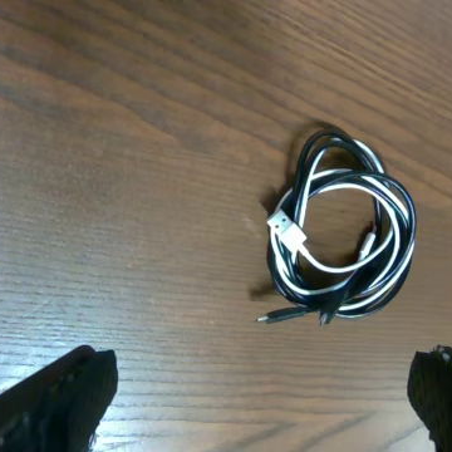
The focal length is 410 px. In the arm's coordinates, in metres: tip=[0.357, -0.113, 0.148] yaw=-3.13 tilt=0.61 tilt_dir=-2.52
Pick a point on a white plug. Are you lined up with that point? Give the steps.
White plug: pixel (286, 230)
Going straight down, the gripper lands at: (127, 254)
Gap right in the picture: about 0.091 m
Gap up in the picture: about 0.012 m
Picture right, in the arm's axes = (cos(yaw), sin(yaw)) = (cos(-3.13), sin(-3.13)) = (-1.000, -0.012)
Picture up, in the arm's axes = (-sin(yaw), cos(yaw)) = (0.012, -1.000)
Move = gap right * picture right + gap up * picture up = 0.091 * (-1.000, -0.012) + 0.012 * (0.012, -1.000) = (-0.091, -0.013) m
New position = tip + move = (0.357, -0.113) + (-0.091, -0.013) = (0.266, -0.126) m
Distance to move = sqrt((-0.091)^2 + (-0.013)^2) = 0.092 m
Lined up (within 0.02 m)? 0.092 >= 0.02, so no
